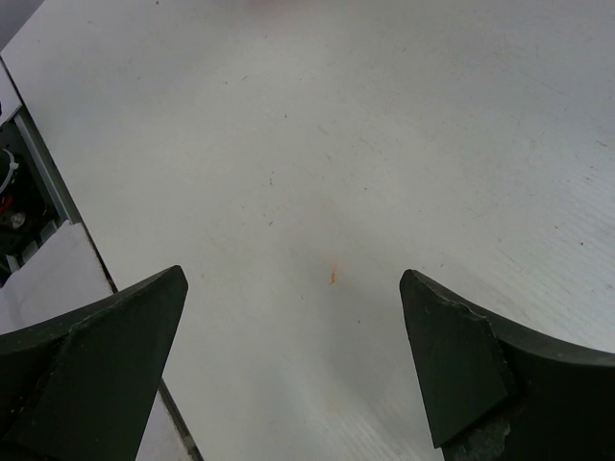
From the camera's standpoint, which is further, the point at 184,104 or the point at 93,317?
the point at 184,104

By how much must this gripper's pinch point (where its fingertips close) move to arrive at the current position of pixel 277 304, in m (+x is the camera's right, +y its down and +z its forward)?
(-0.014, 0.029, 0.103)

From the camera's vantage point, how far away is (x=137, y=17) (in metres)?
0.438

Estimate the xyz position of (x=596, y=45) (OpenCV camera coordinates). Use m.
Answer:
(0.169, -0.112, 0.219)

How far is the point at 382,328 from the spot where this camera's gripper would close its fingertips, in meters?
0.094

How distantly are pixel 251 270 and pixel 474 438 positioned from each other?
19.9 cm

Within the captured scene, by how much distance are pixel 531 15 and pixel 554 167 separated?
10.9 cm

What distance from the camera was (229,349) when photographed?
257mm

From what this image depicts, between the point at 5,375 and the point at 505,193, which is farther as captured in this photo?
the point at 505,193

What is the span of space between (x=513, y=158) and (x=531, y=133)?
0.019 m

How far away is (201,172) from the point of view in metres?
0.318

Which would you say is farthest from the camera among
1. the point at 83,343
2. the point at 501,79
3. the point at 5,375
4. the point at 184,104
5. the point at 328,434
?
the point at 184,104

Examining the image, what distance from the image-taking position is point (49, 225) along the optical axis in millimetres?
389

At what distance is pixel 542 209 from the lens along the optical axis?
0.204m

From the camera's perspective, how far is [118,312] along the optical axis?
9.9cm

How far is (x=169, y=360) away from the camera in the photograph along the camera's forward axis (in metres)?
0.274

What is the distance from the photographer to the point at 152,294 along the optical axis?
0.120 metres

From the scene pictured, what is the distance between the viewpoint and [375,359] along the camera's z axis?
21.6cm

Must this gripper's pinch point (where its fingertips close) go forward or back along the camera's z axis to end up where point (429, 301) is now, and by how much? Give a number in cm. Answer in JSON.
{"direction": "back", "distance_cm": 3.1}

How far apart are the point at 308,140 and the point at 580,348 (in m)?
0.234

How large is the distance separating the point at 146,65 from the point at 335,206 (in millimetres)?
290

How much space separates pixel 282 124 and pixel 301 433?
0.722ft

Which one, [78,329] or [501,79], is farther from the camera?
[501,79]

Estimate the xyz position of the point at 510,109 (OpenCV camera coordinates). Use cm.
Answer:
(12.4, -7.7, 22.8)

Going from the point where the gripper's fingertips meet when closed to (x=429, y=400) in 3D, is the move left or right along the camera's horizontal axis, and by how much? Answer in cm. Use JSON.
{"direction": "right", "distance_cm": 4.5}

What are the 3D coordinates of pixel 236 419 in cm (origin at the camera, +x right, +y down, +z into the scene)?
(-4.5, 11.7, 24.0)

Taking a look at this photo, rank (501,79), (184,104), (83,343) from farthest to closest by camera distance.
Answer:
(184,104)
(501,79)
(83,343)
